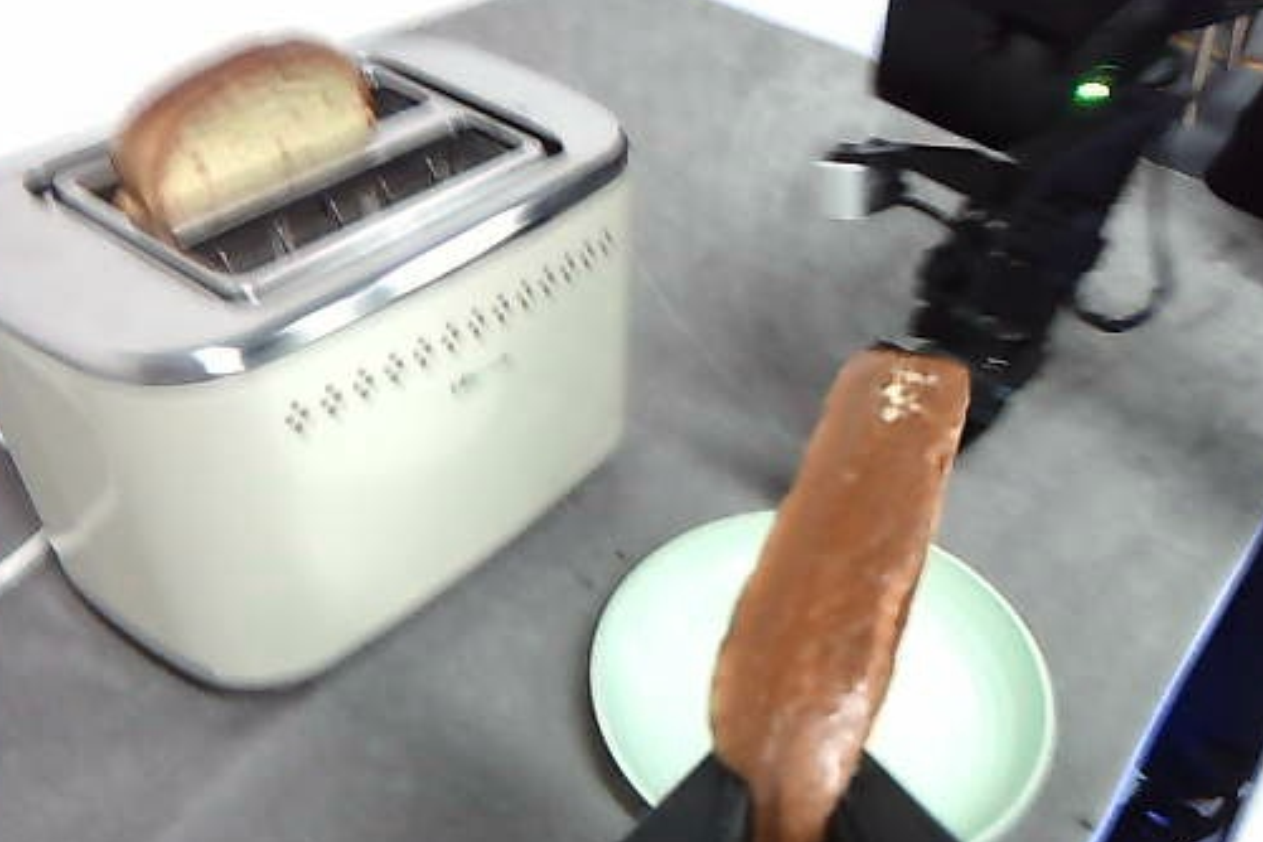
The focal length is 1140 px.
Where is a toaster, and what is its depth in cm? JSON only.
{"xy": [283, 419], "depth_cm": 38.2}
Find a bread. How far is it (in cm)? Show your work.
Position in the image: (273, 112)
Edge pixels: (121, 188), (360, 69)
Apparent span = sqrt((360 - 121)**2 + (188 - 69)**2) = 267 px
Actual span ~ 9.7 cm
Depth = focal length * actual span / apparent span = 1140 * 9.7 / 267 = 41.4 cm
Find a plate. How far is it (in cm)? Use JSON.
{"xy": [961, 734], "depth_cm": 50.1}
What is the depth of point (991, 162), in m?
0.46
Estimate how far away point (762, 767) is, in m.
0.11
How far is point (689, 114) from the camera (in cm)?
91.0
